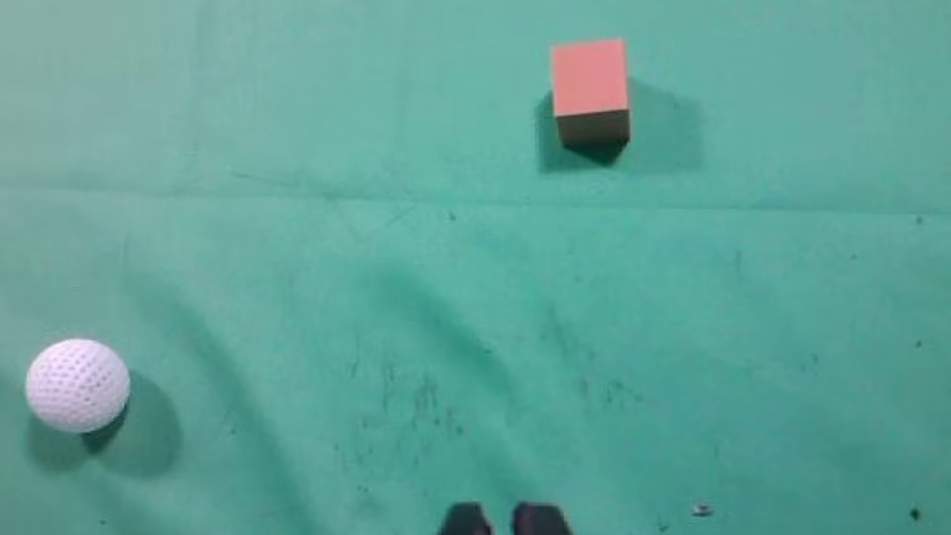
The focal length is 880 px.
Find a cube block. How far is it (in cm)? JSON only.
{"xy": [591, 72], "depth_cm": 37.5}
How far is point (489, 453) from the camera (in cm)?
37.3
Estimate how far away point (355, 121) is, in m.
0.423
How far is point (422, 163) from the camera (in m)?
0.411
